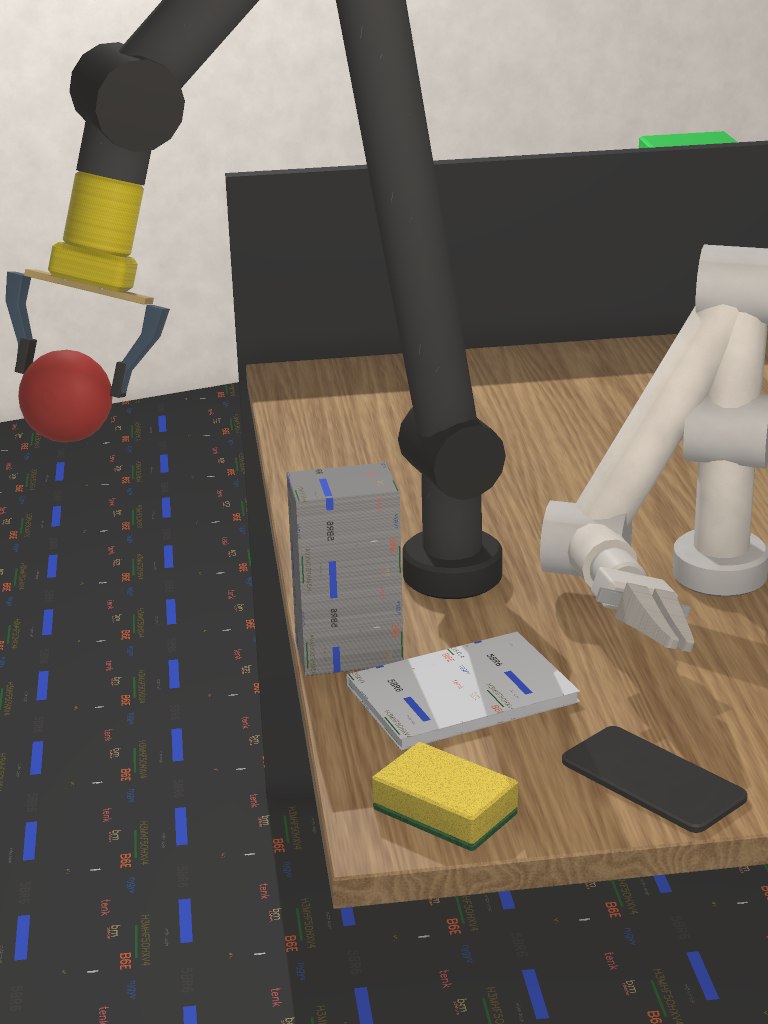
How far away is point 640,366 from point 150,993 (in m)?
1.03

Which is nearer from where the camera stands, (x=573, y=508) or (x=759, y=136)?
(x=573, y=508)

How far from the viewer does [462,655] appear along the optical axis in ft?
5.43

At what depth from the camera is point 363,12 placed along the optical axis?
152.0 centimetres

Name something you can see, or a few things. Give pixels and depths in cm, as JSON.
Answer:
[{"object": "sponge", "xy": [445, 795], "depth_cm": 142.0}, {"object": "book", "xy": [461, 689], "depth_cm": 160.3}]

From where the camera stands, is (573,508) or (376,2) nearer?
(376,2)

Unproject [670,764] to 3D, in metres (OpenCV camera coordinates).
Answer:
(0.239, 0.211, 1.494)

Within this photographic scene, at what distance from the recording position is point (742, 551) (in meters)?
1.77

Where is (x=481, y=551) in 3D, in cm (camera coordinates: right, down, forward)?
(9.8, 4.0, 179.4)

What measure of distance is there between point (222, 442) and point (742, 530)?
225.6 cm

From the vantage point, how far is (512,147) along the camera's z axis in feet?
13.91

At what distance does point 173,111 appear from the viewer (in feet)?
4.94

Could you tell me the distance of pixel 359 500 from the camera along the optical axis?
1.58 m

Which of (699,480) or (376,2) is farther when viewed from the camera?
(699,480)

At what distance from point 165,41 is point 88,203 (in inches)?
5.88

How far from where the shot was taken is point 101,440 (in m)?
3.92

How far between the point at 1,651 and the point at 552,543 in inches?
63.63

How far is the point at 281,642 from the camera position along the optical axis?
2.57m
